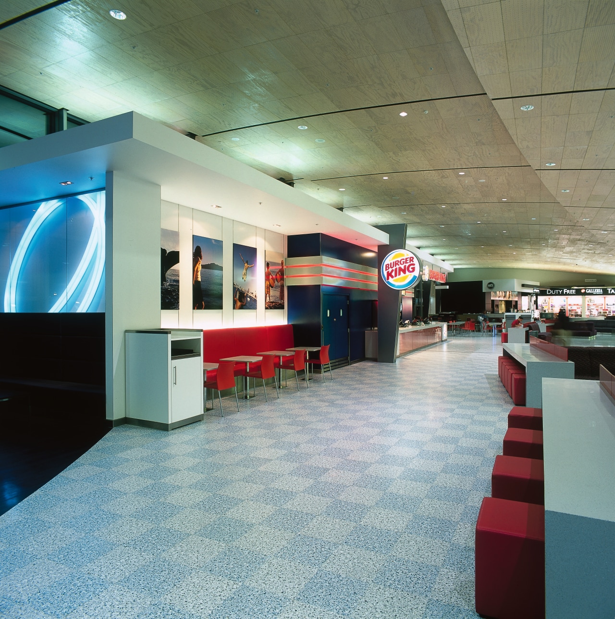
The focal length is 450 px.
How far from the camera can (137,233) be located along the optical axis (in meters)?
6.10

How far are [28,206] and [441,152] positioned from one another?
7.00m

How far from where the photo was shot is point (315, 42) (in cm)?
461

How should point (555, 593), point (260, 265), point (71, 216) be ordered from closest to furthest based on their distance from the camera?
point (555, 593) < point (71, 216) < point (260, 265)

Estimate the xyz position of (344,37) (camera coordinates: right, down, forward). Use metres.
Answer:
(0.37, -2.75, 4.51)

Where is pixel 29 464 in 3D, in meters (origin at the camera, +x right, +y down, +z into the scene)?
(-2.74, 1.52, 4.39)

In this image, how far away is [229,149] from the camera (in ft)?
25.5

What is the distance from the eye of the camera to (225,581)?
2.43m

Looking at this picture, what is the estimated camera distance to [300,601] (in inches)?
89.0

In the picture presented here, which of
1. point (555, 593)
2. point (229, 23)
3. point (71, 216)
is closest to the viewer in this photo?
point (555, 593)

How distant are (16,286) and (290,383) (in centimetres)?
523

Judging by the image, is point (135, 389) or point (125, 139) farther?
point (135, 389)

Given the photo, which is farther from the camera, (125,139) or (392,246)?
(392,246)

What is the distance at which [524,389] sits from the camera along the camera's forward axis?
6.74 metres

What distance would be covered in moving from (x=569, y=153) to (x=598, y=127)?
1084 mm

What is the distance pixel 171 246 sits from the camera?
754 cm

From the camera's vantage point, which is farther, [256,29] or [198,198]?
[198,198]

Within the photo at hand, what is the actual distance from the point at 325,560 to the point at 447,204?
34.9 ft

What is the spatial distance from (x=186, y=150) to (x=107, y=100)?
1713 mm

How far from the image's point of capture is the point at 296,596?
230 cm

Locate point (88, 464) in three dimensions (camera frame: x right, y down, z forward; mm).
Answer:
(-2136, 1515, 4352)

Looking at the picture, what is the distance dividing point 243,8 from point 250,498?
169 inches

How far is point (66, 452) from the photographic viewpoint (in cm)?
476
